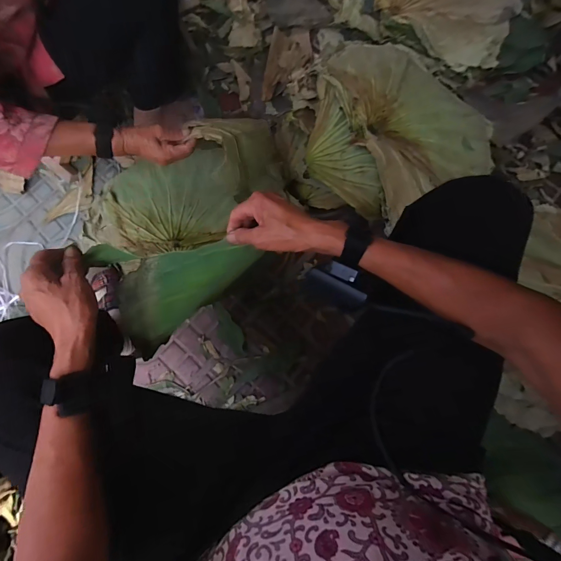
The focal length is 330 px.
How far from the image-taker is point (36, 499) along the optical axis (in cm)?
27.8

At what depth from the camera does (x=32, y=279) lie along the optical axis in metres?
0.33

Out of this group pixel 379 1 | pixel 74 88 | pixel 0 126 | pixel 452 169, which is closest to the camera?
pixel 0 126

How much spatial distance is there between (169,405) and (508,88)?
1.21 meters

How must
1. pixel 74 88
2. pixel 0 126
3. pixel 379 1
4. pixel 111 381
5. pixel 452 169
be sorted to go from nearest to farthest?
pixel 111 381
pixel 0 126
pixel 74 88
pixel 452 169
pixel 379 1

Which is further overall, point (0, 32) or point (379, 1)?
point (379, 1)

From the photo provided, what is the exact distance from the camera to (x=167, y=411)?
393 millimetres

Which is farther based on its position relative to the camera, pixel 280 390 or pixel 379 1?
pixel 379 1

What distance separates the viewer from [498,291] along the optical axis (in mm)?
316

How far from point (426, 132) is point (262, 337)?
603mm

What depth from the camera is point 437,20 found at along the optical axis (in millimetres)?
914

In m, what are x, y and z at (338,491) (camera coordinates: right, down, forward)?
(0.053, 0.199, 0.346)

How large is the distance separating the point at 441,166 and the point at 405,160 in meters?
0.10

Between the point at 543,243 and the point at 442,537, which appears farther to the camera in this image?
the point at 543,243

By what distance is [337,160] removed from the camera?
28.23 inches

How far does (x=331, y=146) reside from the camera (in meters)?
0.71

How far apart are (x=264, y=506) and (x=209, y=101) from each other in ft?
2.99

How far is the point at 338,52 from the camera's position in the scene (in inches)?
33.58

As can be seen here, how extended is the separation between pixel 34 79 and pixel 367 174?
665 mm

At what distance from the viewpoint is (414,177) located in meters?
0.72

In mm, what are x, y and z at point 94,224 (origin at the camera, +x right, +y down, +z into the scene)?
(-450, -137, 751)

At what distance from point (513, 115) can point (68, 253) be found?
1.19 metres

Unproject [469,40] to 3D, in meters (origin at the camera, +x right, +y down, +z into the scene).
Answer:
(0.528, -0.681, 0.918)
